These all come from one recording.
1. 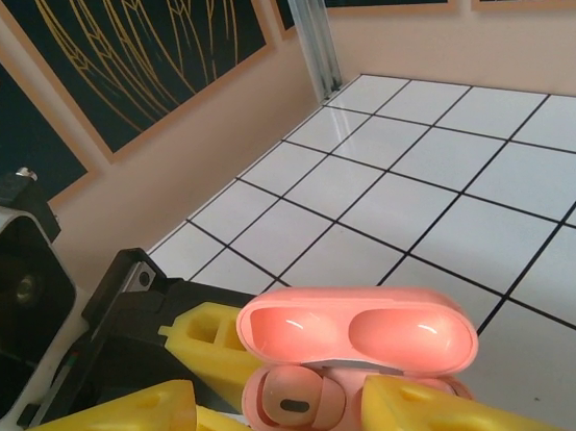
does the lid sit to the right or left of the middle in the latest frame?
right
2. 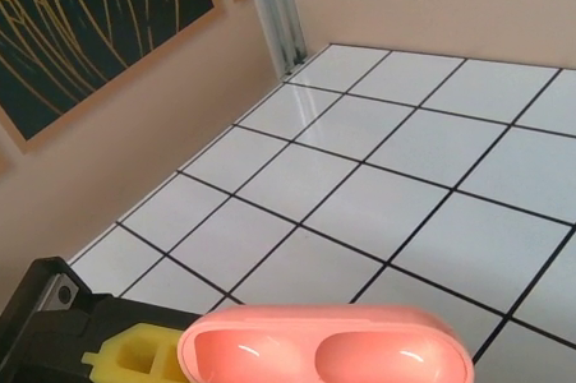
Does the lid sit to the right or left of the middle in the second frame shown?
right
